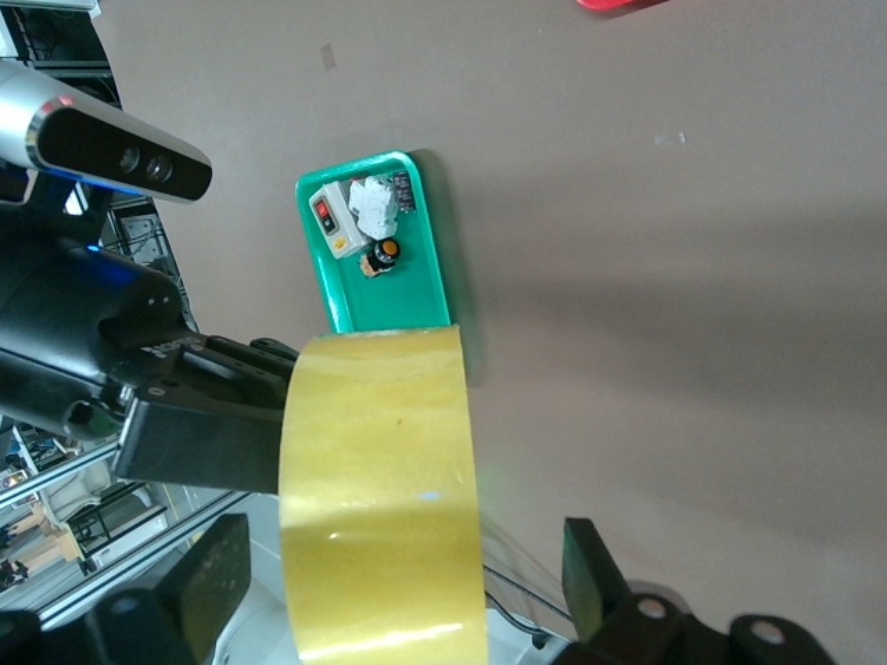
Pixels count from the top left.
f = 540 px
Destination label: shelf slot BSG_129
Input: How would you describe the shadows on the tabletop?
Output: Mostly soft and blurry
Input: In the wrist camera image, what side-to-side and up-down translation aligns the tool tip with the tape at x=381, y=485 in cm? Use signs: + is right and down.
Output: [-0.7, -2.0]
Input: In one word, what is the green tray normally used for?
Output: Holding
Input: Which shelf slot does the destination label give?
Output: The destination label gives shelf slot BSG_129.
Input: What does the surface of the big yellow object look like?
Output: It is smooth and shiny, with glossy streaks of reflected light.
